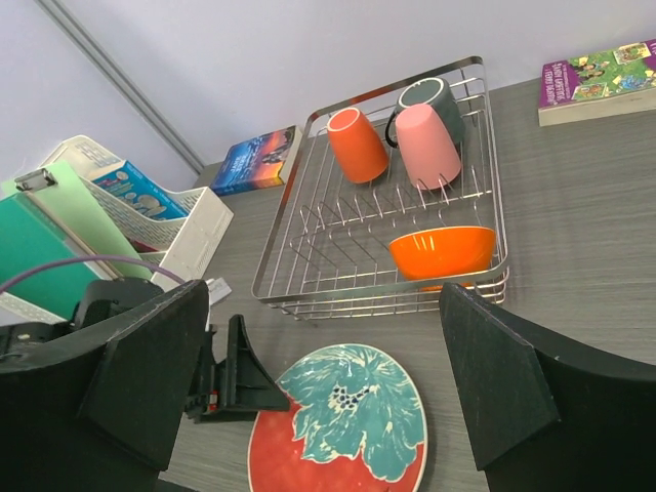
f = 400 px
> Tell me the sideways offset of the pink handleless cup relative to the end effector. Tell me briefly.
Close to 13.8 cm to the right.
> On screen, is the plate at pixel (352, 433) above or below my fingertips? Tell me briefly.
In the photo, the plate at pixel (352, 433) is below the fingertips.
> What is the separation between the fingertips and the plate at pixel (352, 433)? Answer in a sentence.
It measures 35.0 cm.
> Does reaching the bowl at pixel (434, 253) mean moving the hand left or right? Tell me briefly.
Right, as far as I can tell.
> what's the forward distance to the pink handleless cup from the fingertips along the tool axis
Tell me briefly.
36.9 cm along the approach axis.
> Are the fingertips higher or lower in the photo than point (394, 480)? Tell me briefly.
In the photo, the fingertips appear higher than point (394, 480).
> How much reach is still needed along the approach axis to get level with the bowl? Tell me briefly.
Close to 17.3 cm.
